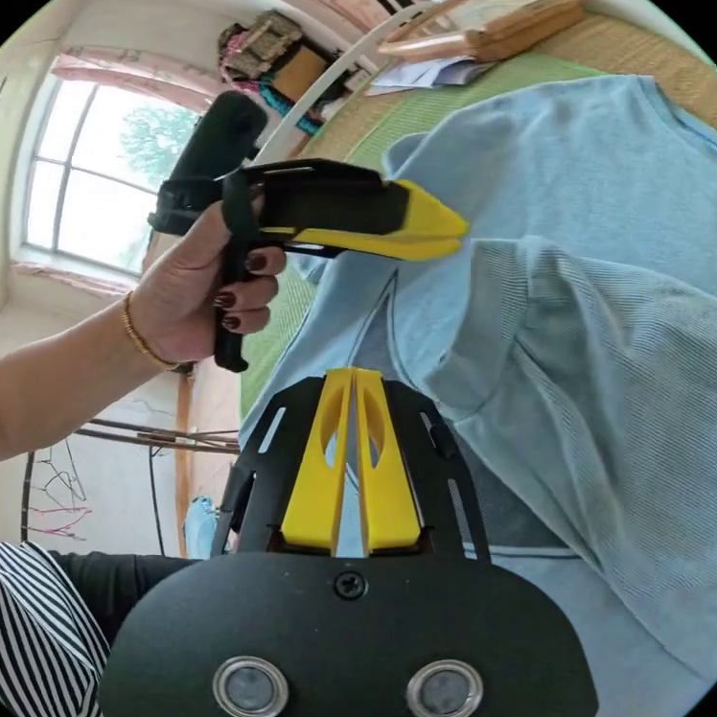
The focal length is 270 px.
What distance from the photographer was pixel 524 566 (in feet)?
0.44

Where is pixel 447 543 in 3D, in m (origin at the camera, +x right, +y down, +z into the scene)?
(0.022, 0.045, 0.054)

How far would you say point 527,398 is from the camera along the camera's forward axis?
176 millimetres

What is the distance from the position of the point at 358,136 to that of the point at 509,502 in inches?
26.68

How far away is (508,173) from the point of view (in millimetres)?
219

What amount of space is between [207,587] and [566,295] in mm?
222

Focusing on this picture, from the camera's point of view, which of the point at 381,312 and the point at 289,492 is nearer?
the point at 289,492

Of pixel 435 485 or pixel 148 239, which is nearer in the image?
pixel 435 485

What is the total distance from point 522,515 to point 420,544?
152 millimetres

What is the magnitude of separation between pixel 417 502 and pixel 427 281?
0.24 meters

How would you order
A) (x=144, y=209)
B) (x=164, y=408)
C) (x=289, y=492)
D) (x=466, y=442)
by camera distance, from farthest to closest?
(x=164, y=408), (x=144, y=209), (x=466, y=442), (x=289, y=492)

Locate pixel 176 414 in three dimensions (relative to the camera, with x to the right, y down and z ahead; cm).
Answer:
(-268.6, 78.6, 338.2)

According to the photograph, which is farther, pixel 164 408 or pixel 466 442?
pixel 164 408

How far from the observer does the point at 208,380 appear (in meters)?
2.99

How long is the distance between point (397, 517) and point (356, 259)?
315mm

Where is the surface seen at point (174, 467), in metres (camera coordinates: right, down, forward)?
(-2.567, 1.474, 3.034)

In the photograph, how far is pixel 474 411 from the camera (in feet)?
0.65

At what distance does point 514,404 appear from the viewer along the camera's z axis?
0.598 ft

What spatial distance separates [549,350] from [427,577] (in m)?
0.18

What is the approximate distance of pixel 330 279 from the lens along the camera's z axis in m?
0.36

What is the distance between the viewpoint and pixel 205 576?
39mm

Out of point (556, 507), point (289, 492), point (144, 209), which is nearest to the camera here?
point (289, 492)

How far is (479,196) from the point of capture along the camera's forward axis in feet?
0.79
